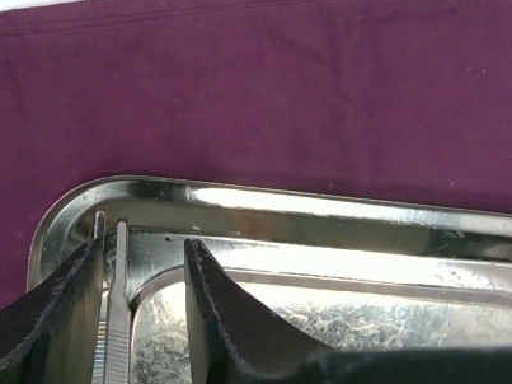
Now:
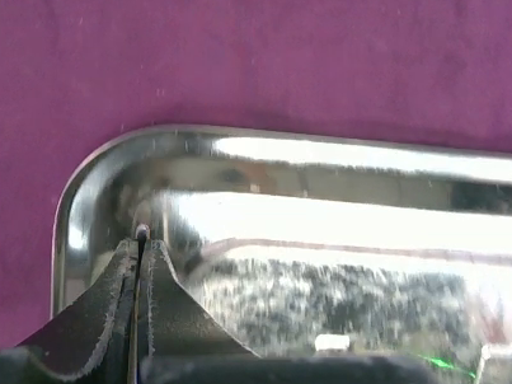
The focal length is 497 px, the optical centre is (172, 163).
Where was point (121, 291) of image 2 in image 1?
[64, 291]
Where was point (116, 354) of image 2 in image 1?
on the gripper
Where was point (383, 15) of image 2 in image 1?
[276, 78]
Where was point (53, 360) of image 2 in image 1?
on the gripper
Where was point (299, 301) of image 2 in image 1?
hidden
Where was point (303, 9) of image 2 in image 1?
[213, 75]
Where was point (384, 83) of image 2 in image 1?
[282, 130]
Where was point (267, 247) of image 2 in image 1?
hidden
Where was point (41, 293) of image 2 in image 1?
hidden
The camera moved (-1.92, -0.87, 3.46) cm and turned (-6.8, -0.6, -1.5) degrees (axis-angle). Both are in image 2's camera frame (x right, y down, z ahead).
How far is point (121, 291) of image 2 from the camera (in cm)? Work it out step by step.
Match in image 1: (64, 291)
Lens distortion: small
Corrected for the turn = (64, 291) rotated by (6.8, 0.6, 1.5) degrees = (69, 227)
Shift in y = 227 − 291 = -64 px
Pixels from centre = 227 − 163 = 64 px
Depth = (focal length × move down − pixels from centre × move ahead) / shift = (497 × (-0.87) − 64 × 3.46) / (-64) = (-432.39 − 221.44) / (-64) = -653.83 / (-64) = 10.2 cm
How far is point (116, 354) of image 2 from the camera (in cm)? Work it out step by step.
Match in image 1: it moves with the camera, so can't triangulate
Depth ≈ 7.1 cm
